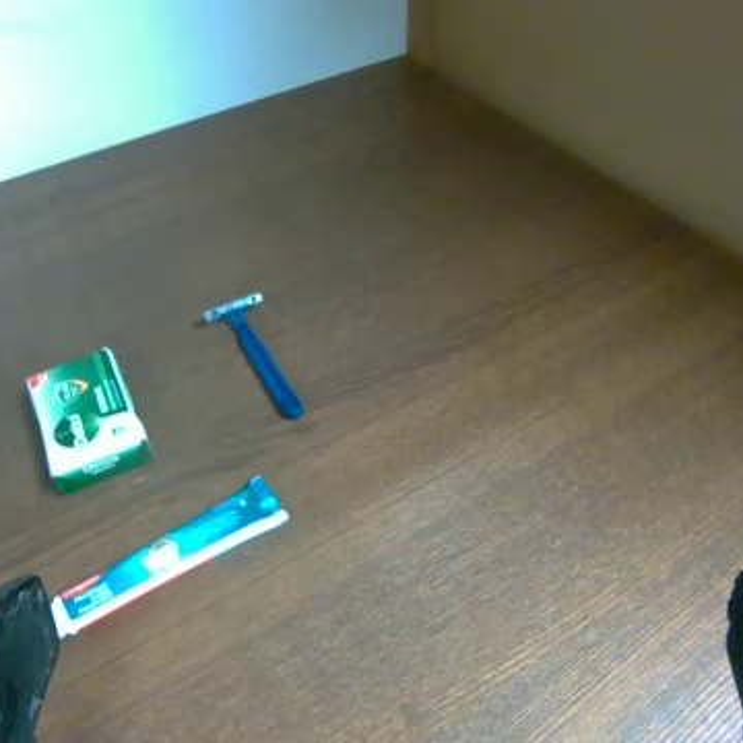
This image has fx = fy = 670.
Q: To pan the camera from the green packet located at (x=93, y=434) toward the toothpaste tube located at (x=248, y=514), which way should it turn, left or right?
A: right
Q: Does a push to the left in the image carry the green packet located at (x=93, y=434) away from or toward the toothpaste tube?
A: away from
